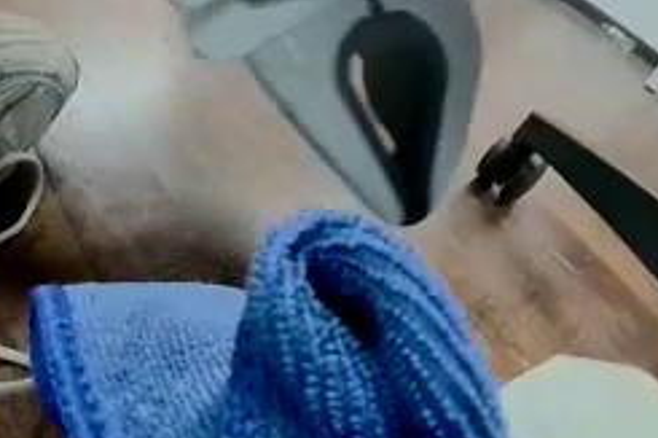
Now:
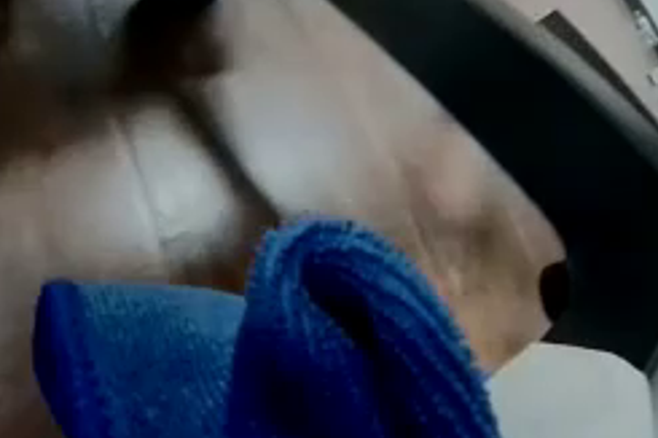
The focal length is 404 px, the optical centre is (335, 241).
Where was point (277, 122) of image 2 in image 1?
hidden
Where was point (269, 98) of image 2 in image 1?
hidden
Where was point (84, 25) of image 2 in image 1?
hidden
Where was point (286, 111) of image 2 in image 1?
hidden
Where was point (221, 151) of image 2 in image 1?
out of view
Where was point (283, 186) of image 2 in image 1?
out of view
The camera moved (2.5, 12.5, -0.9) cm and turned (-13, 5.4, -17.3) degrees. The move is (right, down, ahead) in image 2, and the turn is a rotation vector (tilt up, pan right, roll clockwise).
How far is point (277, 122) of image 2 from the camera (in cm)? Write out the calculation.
Same point in image 1: hidden, so can't triangulate
Estimated depth ~ 24.7 cm
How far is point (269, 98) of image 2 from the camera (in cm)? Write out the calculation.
Same point in image 1: hidden, so can't triangulate
Estimated depth ~ 25.0 cm
